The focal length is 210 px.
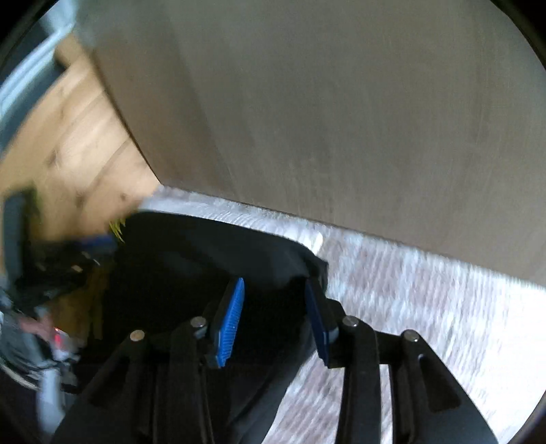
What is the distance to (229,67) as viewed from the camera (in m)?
0.103

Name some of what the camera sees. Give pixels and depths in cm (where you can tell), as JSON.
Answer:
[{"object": "mat", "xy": [426, 307], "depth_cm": 12.8}, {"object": "black garment", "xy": [212, 259]}]

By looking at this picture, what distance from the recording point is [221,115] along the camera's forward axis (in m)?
0.139

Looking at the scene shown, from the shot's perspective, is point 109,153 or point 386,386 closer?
point 386,386

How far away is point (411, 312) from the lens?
132 millimetres

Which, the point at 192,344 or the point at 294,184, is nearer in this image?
the point at 192,344

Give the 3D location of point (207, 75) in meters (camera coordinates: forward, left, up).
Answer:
(0.113, 0.046, 0.106)

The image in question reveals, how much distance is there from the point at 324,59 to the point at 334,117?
3.4 cm

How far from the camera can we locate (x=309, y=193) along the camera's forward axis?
0.164 m

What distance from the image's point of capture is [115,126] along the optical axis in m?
0.195

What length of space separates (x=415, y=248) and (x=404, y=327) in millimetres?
68

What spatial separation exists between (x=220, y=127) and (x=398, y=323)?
0.682ft

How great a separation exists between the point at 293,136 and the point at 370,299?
0.441 ft

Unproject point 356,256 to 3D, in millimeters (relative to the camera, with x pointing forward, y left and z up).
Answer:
(171, -71, -25)

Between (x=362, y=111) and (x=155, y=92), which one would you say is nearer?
(x=362, y=111)

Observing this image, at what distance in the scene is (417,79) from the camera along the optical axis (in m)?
0.063

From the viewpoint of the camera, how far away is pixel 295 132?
4.87 inches

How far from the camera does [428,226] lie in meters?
0.125
